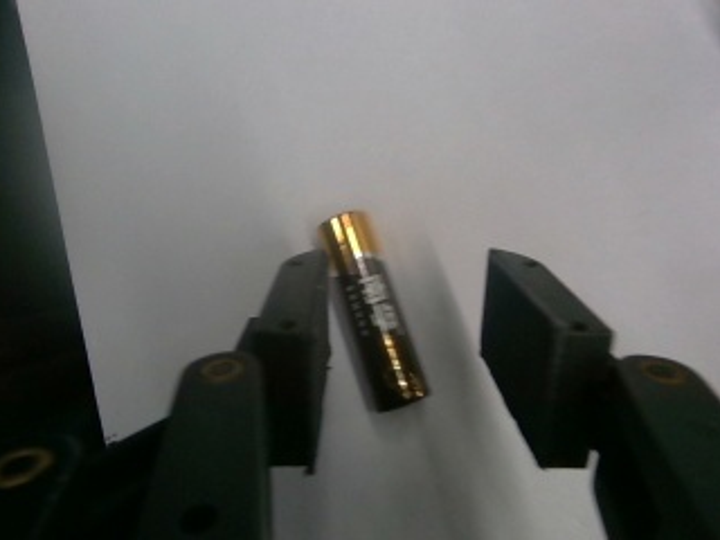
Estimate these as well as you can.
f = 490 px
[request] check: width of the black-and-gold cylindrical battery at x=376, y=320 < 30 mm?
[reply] Yep.
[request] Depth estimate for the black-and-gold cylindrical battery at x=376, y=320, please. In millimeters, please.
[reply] 120 mm.
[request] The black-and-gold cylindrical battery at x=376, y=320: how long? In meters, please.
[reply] 0.049 m.
